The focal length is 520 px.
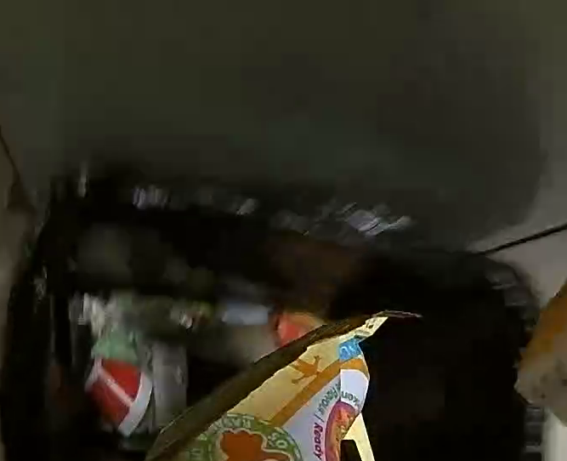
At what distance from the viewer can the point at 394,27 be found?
0.155m

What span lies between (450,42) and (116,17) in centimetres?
10.7

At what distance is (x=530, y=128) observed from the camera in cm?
20.4

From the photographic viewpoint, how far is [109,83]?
19.9 centimetres

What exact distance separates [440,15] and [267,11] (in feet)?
0.171

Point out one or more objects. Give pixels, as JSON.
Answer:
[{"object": "black bag", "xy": [48, 377]}]

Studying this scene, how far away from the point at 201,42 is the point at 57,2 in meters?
0.051

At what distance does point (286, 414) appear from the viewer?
3.83 inches

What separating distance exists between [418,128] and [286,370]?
5.86 inches

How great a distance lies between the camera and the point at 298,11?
0.153 metres

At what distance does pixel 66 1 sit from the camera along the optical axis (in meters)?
0.149

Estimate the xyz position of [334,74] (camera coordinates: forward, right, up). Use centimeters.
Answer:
(18.6, 1.8, 5.8)

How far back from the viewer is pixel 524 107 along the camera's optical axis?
189 millimetres

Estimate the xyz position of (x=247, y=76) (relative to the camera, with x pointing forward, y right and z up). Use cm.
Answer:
(19.2, -1.3, 5.9)

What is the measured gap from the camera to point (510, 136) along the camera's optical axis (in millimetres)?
215
